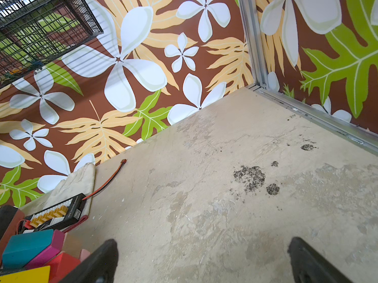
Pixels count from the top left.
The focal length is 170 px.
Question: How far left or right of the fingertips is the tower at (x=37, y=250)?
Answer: Left by 8.0 in

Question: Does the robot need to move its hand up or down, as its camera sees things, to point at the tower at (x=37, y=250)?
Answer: Down

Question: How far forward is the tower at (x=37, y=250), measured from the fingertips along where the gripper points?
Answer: 3.1 in

